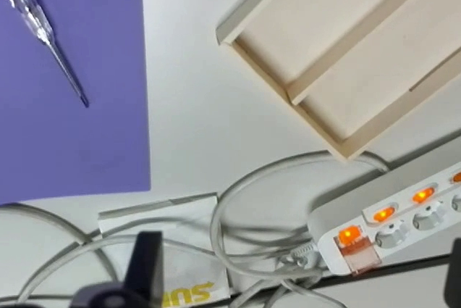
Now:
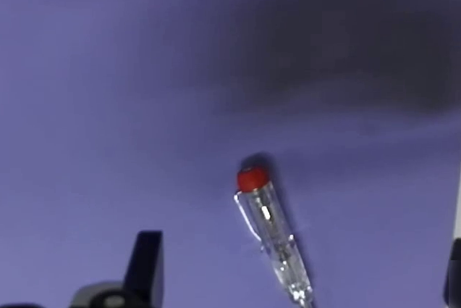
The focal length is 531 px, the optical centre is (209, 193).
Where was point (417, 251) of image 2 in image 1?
[120, 8]
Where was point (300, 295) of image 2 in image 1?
[46, 37]
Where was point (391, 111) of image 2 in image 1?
out of view
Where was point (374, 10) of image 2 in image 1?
out of view
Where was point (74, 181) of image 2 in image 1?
out of view
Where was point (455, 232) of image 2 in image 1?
out of view
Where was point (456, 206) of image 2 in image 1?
out of view
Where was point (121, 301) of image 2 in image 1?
on the gripper
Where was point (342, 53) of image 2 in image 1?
out of view
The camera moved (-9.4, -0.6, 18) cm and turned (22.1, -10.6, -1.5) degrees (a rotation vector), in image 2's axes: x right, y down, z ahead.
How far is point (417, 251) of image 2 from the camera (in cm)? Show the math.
Match in image 1: (120, 8)
Lens distortion: small
Without the rotation = (120, 8) rotated by (-22.1, 10.6, 1.5) degrees = (224, 220)
Disparity in x = 224 − 417 = -193 px
Pixels from centre = 224 − 209 = 15 px
Depth = (focal length × move right − pixels from centre × move ahead) ÷ disparity = (531 × (-9.4) − 15 × 18) ÷ (-193) = (-4991.4 − 270) ÷ (-193) = -5261.4 ÷ (-193) = 27.3 cm
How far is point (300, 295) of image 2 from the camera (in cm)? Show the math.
Match in image 1: (46, 37)
Lens distortion: small
Without the rotation = (46, 37) rotated by (-22.1, 10.6, 1.5) degrees = (155, 246)
Disparity in x = 155 − 300 = -145 px
Pixels from centre = 155 − 209 = -54 px
Depth = (focal length × move right − pixels from centre × move ahead) ÷ disparity = (531 × (-9.4) − (-54) × 18) ÷ (-145) = (-4991.4 − (-972)) ÷ (-145) = -4019.4 ÷ (-145) = 27.7 cm
